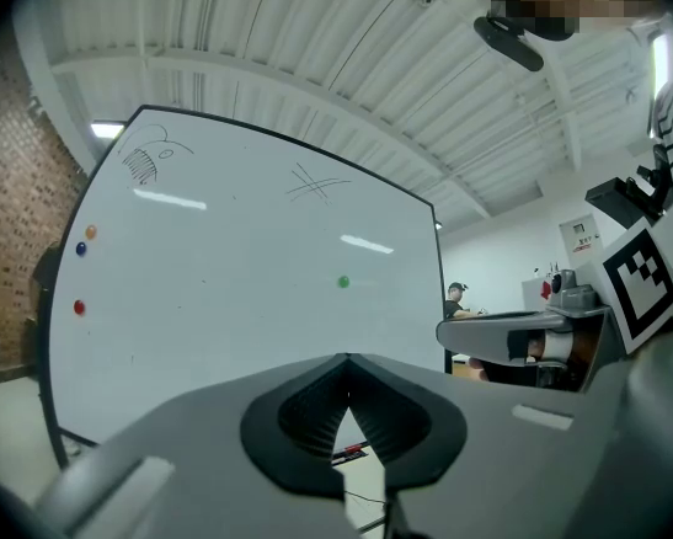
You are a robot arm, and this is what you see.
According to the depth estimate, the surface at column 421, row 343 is 56.3 cm from the camera.
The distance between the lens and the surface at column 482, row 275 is 271.9 cm.
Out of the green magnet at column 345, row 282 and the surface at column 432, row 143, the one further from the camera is the surface at column 432, row 143.
